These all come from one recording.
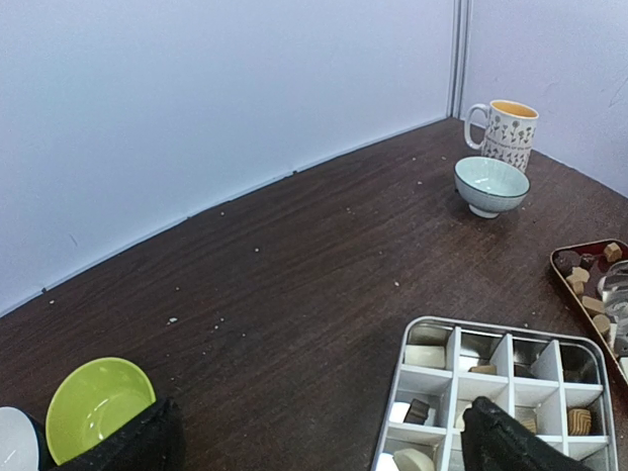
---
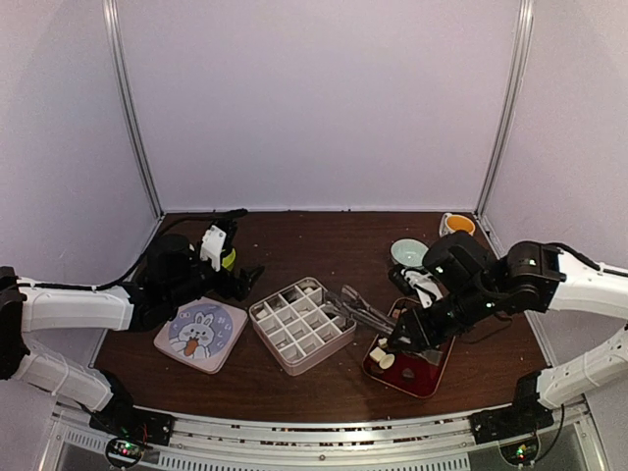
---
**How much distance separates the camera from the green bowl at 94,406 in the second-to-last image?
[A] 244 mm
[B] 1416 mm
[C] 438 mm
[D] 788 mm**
A

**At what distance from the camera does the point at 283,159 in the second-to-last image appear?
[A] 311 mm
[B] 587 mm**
B

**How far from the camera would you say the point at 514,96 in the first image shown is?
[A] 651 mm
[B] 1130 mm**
A

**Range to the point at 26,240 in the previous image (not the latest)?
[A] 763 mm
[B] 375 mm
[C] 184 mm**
B

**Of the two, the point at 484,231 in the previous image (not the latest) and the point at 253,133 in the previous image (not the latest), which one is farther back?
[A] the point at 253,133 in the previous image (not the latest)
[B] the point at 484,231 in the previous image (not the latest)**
A

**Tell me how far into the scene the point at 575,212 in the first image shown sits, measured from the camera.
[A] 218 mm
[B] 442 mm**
B

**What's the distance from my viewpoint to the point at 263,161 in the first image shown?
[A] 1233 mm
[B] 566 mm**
B

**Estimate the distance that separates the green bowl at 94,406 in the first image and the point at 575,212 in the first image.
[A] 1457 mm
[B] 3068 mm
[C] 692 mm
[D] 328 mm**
C

